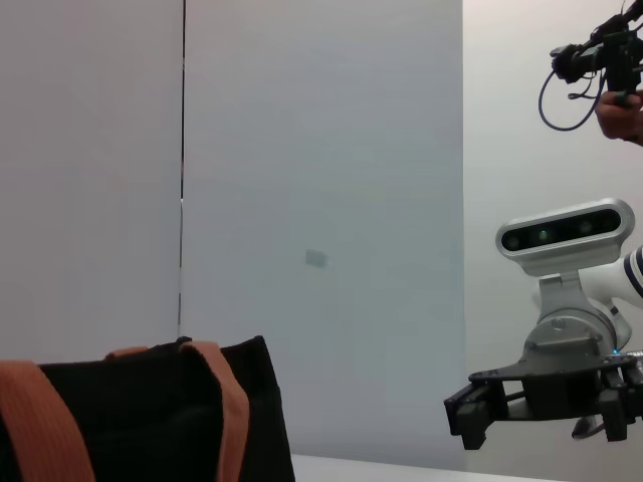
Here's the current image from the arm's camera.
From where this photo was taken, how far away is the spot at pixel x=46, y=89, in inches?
23.4
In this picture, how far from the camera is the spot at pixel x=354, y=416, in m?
0.835
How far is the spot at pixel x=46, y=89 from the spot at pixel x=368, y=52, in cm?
43.7
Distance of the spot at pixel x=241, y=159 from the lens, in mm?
855
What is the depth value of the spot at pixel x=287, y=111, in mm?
855
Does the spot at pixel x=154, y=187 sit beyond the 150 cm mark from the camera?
no
